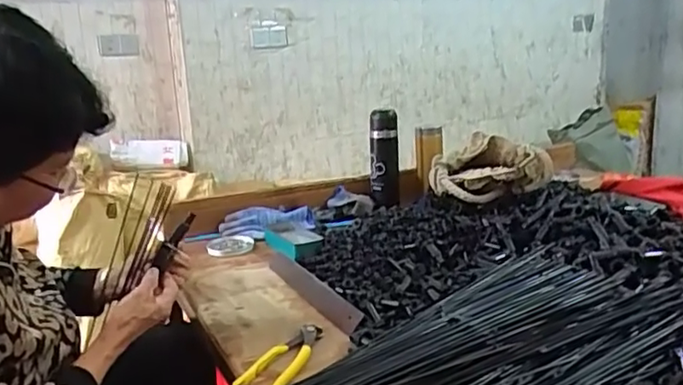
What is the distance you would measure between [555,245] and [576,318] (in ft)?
0.950

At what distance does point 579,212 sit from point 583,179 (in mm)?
484

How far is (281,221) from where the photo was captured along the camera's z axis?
1.270m

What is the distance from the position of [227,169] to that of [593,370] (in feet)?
7.727

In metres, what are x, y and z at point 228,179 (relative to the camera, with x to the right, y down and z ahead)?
(-0.547, -0.064, 2.922)

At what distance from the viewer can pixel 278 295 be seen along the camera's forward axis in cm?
95.3

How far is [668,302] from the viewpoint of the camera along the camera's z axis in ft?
2.312

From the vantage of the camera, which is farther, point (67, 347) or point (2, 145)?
point (67, 347)

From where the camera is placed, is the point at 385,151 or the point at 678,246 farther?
the point at 385,151

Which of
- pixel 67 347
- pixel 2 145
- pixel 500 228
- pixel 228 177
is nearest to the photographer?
pixel 2 145

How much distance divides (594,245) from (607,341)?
299mm

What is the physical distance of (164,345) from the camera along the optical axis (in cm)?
96.4

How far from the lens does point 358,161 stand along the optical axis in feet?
9.431

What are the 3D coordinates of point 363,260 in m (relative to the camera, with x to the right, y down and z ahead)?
(0.036, 0.112, 0.994)

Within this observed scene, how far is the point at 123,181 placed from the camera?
213.8cm

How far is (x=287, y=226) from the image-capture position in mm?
1232

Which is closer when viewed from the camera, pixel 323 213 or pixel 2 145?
pixel 2 145

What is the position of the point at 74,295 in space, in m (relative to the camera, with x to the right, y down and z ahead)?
(-0.433, 0.166, 0.976)

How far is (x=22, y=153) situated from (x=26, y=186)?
0.183 ft

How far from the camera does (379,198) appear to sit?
136.1 centimetres

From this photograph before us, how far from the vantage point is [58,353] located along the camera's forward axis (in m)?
0.798

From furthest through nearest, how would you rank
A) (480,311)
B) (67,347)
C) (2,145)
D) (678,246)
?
(678,246) → (67,347) → (480,311) → (2,145)

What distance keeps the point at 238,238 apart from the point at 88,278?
0.310 m
